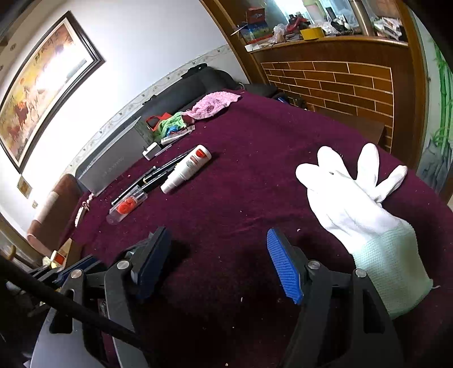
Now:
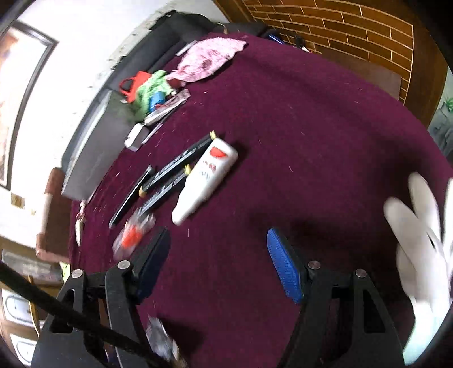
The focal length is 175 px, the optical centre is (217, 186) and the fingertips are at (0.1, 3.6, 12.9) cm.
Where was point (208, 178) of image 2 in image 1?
[190, 166]
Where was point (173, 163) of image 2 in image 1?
[170, 162]
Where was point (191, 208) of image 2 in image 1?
[175, 181]
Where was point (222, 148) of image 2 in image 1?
[202, 149]
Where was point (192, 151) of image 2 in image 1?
[185, 155]
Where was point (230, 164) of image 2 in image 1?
[205, 160]
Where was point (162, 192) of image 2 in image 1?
[158, 177]
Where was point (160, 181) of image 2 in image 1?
[159, 172]
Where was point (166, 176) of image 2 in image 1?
[164, 169]
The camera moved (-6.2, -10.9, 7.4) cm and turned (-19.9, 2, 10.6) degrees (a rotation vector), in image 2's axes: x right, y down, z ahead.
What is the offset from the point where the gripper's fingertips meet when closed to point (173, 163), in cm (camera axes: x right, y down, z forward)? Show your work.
Match in image 1: (170, 162)
Lens distortion: small
With the camera's turn undone = (170, 162) rotated by (19.9, -2, -10.6) degrees = (148, 105)
Disparity in y = 105 − 163 = -58 px
Pixels from centre = 105 − 186 = -81 px
Depth = (focal length × move down − pixels from centre × move ahead) ÷ disparity = (175 × (-10.9) − (-81) × 7.4) ÷ (-58) = (-1907.5 − (-599.4)) ÷ (-58) = -1308.1 ÷ (-58) = 22.6 cm
Right of the camera ≈ -5.9 cm
Down from the camera ≈ -3.0 cm
From the fingertips = (right, down, depth) − fingertips = (-5.9, -3.0, 22.6) − (0.1, 3.6, 12.9) = (-6.0, -6.6, 9.7) cm
Is that point where the fingertips would close? no
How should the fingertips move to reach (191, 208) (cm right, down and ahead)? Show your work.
Match in image 1: (175, 181)
Lens distortion: small
With the camera's turn undone = (175, 181) rotated by (19.9, -2, -10.6) degrees = (159, 126)
Disparity in y = 126 − 208 = -82 px
Pixels from centre = 126 − 186 = -60 px
Depth = (focal length × move down − pixels from centre × move ahead) ÷ disparity = (175 × (-10.9) − (-60) × 7.4) ÷ (-82) = (-1907.5 − (-444)) ÷ (-82) = -1463.5 ÷ (-82) = 17.8 cm
Right of the camera = (x − centre x) × depth ÷ focal length = (191 − 217) × 17.8 ÷ 175 = -2.6 cm
Down from the camera = (y − centre y) × depth ÷ focal length = (208 − 186) × 17.8 ÷ 175 = 2.2 cm
From the fingertips = (right, down, depth) − fingertips = (-2.6, 2.2, 17.8) − (0.1, 3.6, 12.9) = (-2.7, -1.4, 4.9) cm
Is that point where the fingertips would close? no
